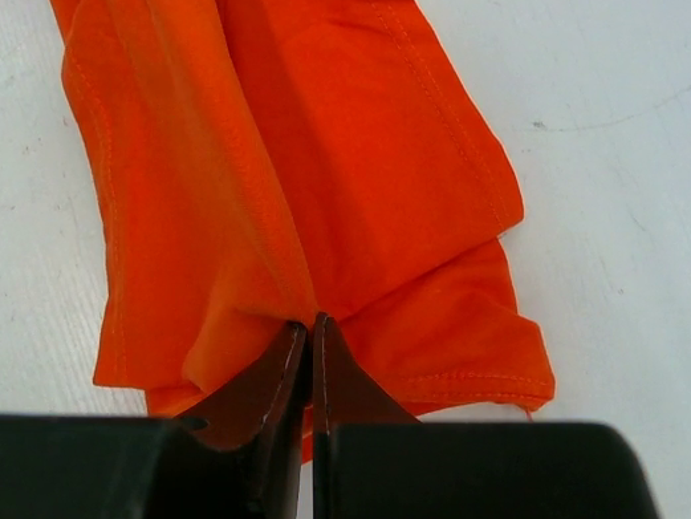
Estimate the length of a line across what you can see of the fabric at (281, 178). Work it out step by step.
Physical size ≈ 18.4 cm
Edge pixels: (99, 204), (500, 147)
Apparent size = √((500 - 99)² + (204 - 147)²) = 405 px
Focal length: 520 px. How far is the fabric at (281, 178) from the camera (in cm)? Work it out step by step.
Depth = focal length × physical size / apparent size = 520 × 18.4 / 405 = 23.6 cm
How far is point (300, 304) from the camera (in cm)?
14.4
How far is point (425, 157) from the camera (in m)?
0.246
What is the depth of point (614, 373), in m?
0.253
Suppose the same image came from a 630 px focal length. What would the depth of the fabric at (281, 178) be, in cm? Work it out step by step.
Depth = focal length × physical size / apparent size = 630 × 18.4 / 405 = 28.6 cm
